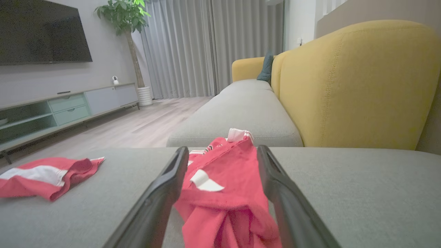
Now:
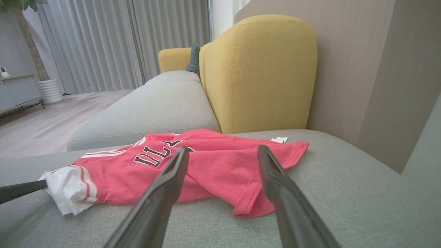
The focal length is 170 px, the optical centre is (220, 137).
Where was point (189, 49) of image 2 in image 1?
[262, 58]
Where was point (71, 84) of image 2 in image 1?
[158, 91]
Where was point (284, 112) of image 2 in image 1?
[389, 129]
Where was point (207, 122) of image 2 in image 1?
[291, 132]
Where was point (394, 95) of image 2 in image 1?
out of view
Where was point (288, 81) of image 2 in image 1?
[400, 93]
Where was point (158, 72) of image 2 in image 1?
[229, 81]
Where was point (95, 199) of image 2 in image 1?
hidden
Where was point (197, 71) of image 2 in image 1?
[268, 80]
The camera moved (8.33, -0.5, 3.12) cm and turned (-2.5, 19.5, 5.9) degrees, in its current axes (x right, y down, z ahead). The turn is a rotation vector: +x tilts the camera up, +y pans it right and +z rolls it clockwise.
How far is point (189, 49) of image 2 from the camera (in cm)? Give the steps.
In image 1: (262, 58)
Lens distortion: small
Without the rotation = (262, 58) rotated by (2.5, -19.5, -5.9) degrees = (195, 49)
Disparity in x = 195 - 189 = 6 px, too small to triangulate
Depth ≈ 256.0 cm
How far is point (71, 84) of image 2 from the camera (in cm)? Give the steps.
In image 1: (158, 91)
Lens distortion: too large to triangulate
Depth ≈ 327.1 cm
